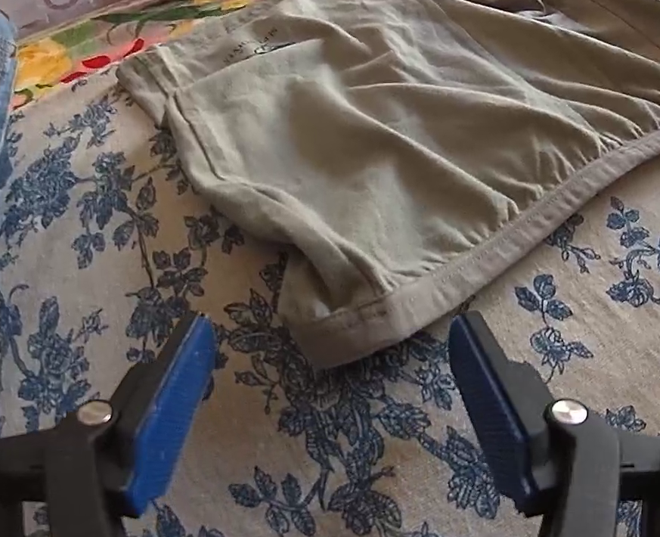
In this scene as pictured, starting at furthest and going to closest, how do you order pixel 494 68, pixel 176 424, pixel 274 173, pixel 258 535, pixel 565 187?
pixel 494 68, pixel 274 173, pixel 565 187, pixel 258 535, pixel 176 424

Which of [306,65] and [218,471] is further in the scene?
[306,65]

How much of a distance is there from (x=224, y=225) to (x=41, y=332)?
0.088m

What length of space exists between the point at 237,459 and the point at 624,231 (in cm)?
15.9

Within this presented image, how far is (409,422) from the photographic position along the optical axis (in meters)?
0.129

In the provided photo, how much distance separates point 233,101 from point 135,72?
0.096m

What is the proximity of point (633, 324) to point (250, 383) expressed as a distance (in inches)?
5.06

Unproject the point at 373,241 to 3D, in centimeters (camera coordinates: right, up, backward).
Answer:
(1.4, 0.9, -15.4)

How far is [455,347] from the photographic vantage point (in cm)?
11.0

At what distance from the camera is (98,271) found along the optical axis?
17.3 centimetres

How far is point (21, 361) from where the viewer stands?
0.151m

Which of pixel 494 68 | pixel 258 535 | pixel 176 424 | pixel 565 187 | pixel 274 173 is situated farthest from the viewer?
pixel 494 68

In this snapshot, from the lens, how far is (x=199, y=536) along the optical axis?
0.376 ft

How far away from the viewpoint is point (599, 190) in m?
0.157

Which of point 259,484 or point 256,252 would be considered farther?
point 256,252

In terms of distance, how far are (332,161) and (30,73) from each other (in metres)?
1.042

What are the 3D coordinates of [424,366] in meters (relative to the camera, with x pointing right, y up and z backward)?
(0.029, -0.030, -0.139)

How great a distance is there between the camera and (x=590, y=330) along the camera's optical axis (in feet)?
0.446

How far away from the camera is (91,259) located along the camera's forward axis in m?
0.177

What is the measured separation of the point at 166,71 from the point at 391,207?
0.173 meters

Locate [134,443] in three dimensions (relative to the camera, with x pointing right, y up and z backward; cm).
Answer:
(-3.4, -3.1, -7.2)

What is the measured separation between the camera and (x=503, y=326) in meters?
0.142
